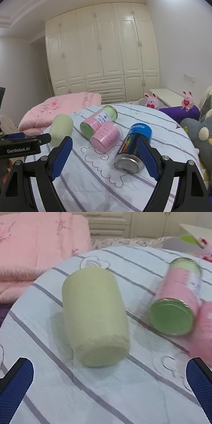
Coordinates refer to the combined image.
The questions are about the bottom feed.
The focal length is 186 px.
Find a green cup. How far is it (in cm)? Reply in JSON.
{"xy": [96, 318], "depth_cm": 19.2}
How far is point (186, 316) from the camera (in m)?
0.22
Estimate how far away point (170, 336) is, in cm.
25.4
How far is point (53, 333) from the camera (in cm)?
24.5
